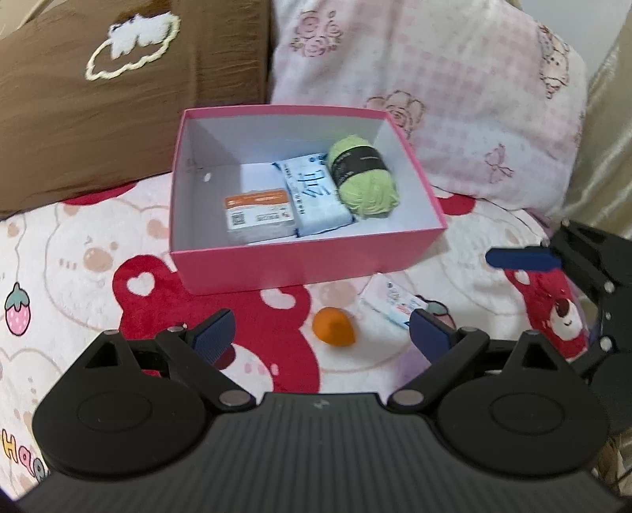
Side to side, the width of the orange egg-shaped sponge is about 0.05 metres.
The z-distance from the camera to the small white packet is 0.34 metres.
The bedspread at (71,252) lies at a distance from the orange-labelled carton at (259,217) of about 0.27 metres.
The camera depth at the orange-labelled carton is 0.34 metres.
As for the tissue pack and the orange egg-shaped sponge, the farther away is the tissue pack.
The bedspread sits 0.30 metres from the camera.
